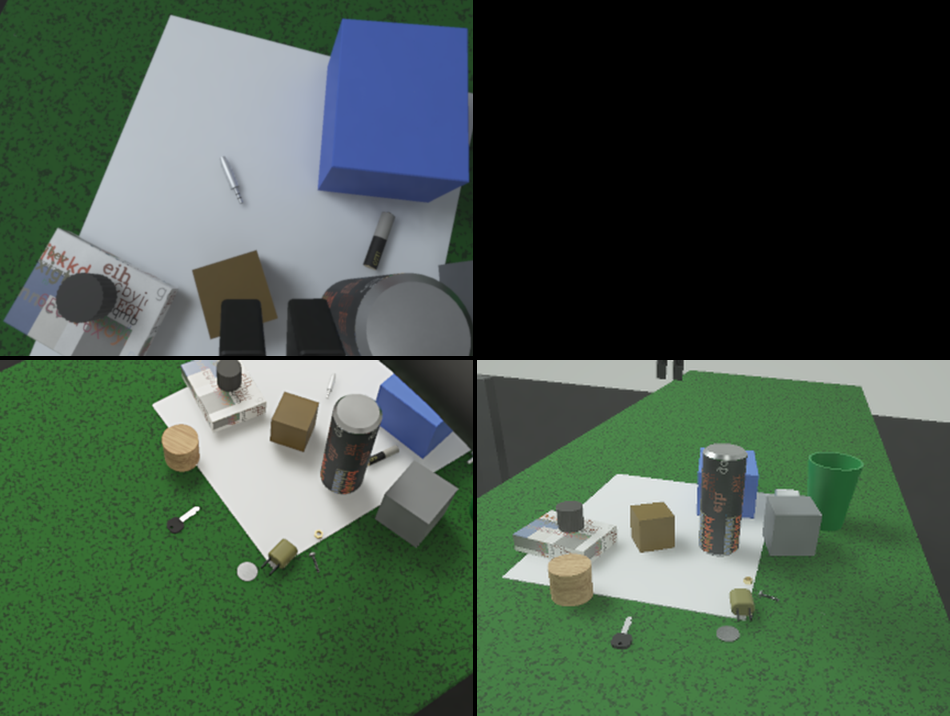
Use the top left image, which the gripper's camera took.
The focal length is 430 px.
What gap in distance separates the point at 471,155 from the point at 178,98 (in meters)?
0.247

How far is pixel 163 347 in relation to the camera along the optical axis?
32.2 cm

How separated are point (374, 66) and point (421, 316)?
173 millimetres

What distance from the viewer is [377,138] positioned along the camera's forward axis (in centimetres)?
28.2

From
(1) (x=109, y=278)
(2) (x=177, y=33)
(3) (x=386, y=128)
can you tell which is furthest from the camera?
(2) (x=177, y=33)

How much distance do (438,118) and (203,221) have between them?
186mm

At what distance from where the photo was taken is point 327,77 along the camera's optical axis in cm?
36.0

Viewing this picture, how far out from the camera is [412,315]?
19.4 cm

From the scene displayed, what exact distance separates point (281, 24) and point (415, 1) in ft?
0.400

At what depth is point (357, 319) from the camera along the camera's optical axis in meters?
0.197

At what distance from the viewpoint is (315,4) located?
0.390 m

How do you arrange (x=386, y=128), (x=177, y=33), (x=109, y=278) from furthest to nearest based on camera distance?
1. (x=177, y=33)
2. (x=109, y=278)
3. (x=386, y=128)

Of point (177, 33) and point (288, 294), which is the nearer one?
point (288, 294)

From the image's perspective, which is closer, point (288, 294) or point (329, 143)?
point (329, 143)

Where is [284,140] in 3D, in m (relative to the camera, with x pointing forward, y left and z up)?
(0.358, -0.040, 0.031)

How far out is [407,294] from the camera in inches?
7.71

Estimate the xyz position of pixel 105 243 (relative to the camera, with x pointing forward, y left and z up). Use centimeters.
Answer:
(34.3, 10.5, -5.2)

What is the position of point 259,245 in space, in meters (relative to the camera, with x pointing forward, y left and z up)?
(0.337, -0.018, -0.052)

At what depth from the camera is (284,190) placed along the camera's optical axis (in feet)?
1.139

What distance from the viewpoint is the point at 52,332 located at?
1.001 feet

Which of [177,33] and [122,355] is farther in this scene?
[177,33]

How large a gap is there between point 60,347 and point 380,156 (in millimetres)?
256

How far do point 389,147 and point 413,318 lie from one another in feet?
0.400
